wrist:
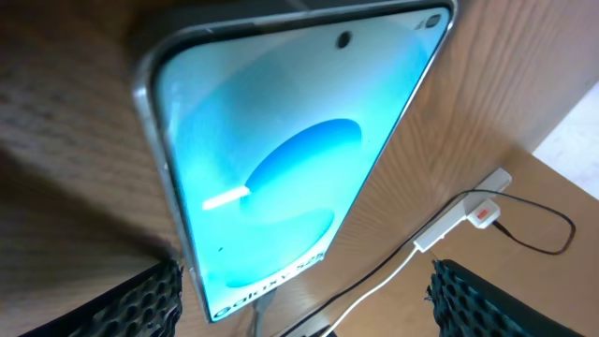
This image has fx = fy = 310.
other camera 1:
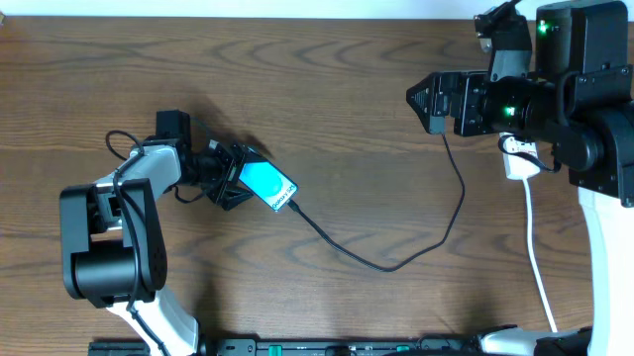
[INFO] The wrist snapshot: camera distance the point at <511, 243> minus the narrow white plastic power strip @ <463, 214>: 318 millimeters
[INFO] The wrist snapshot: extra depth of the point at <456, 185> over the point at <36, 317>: 292 millimeters
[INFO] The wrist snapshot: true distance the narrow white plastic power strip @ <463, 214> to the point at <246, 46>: 583 millimeters
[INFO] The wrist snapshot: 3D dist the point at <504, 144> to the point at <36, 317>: 426 millimeters
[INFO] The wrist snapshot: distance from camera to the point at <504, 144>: 362 millimeters
